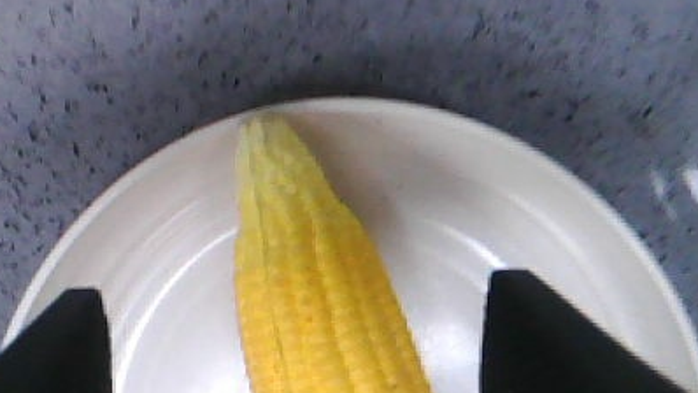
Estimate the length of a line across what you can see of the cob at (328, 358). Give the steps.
Real size ≈ 3.8 cm
Edges: (251, 382), (409, 334)
Size in pixels = √((409 − 251)² + (382 − 334)²) = 165 px
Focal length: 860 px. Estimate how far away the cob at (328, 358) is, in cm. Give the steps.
Depth = focal length × real size / size in pixels = 860 × 3.8 / 165 = 19.8 cm
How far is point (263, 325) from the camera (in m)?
0.202
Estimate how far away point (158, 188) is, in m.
0.238
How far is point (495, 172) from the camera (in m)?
0.236
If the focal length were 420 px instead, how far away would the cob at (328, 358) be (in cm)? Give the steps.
Depth = focal length × real size / size in pixels = 420 × 3.8 / 165 = 9.7 cm
